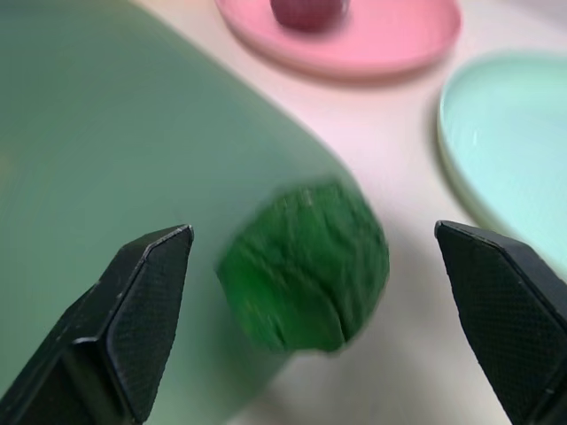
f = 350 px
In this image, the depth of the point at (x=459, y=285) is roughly 89 millimetres.
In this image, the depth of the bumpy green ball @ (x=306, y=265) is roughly 95 millimetres.
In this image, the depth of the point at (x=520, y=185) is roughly 189 millimetres.
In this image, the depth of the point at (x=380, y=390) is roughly 114 millimetres.
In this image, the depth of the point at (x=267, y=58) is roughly 242 millimetres.
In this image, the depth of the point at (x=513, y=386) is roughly 69 millimetres.
